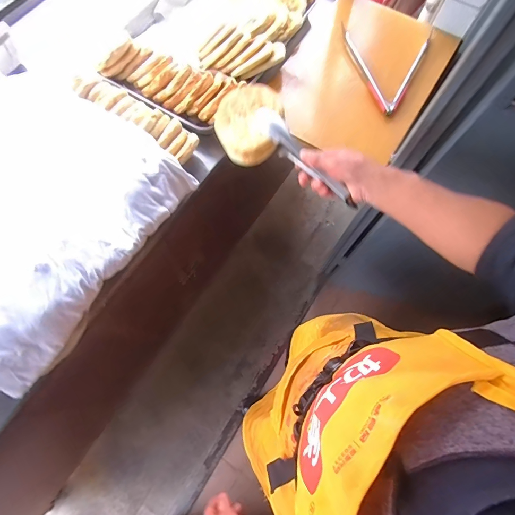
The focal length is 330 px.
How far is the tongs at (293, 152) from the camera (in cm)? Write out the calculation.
Edges: (254, 113), (357, 206)
True size ≈ 24.3 cm
Apparent size = √((357 - 254)² + (206 - 113)²) = 139 px
Depth = focal length · true size / apparent size = 330 · 24.3 / 139 = 57.7 cm
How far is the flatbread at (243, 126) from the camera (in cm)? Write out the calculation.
Edges: (250, 83), (250, 166)
True size ≈ 15.4 cm
Apparent size = 166 - 83 = 83 px
Depth = focal length · true size / apparent size = 330 · 15.4 / 83 = 61.2 cm
